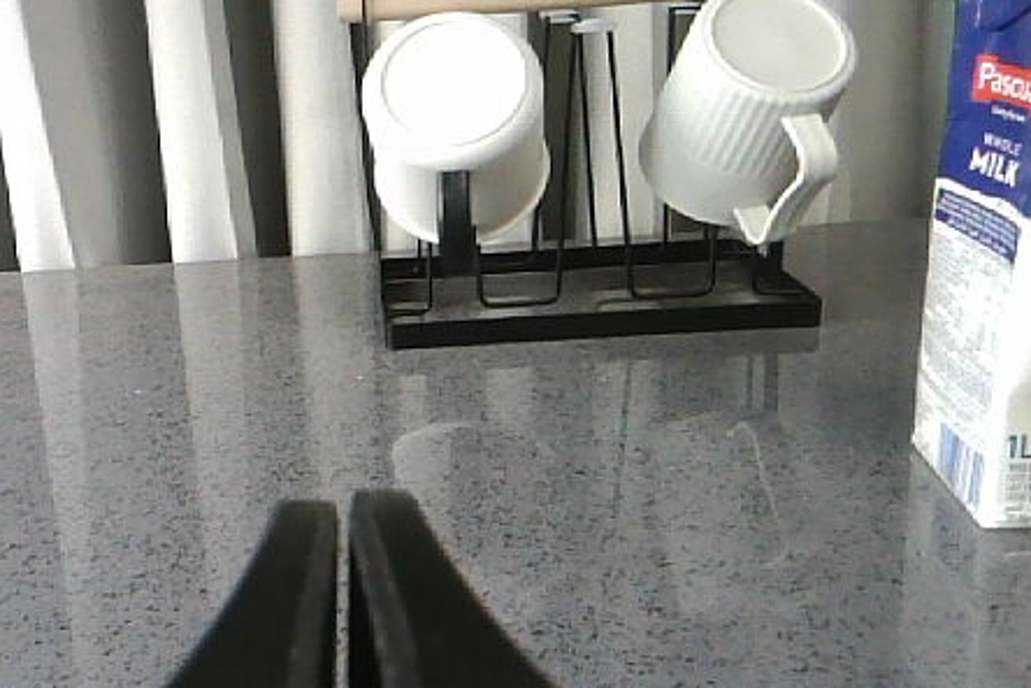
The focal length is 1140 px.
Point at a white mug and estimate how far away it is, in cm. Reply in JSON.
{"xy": [737, 152], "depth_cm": 55.0}
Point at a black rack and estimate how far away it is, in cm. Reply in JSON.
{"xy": [690, 280], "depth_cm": 65.7}
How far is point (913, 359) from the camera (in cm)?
54.0
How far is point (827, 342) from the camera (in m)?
0.567
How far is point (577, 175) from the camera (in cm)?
77.8
